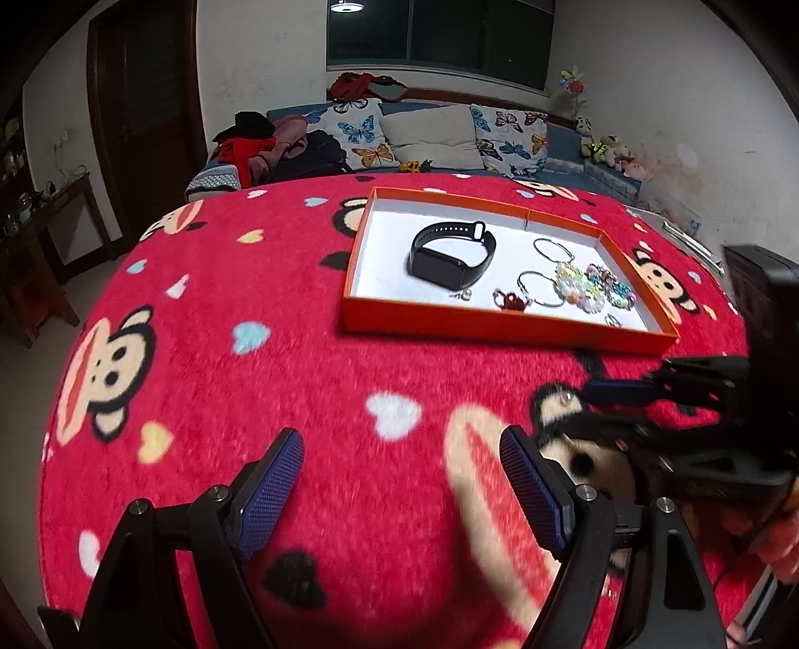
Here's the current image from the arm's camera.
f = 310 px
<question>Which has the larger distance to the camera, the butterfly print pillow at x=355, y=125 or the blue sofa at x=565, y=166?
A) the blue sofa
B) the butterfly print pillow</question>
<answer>A) the blue sofa</answer>
